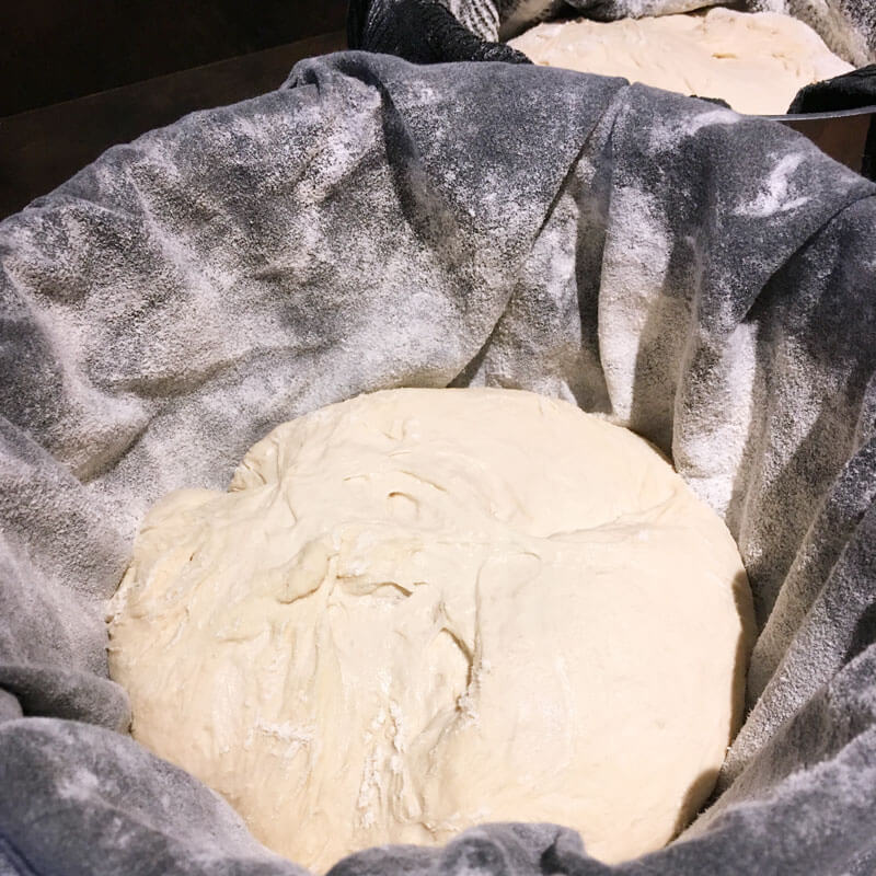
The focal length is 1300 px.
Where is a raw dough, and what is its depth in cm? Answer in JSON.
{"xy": [438, 630], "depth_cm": 37.4}
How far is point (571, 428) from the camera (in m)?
0.43
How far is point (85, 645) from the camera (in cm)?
38.6
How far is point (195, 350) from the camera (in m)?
0.42
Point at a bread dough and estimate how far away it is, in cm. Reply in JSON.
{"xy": [696, 56], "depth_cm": 59.2}
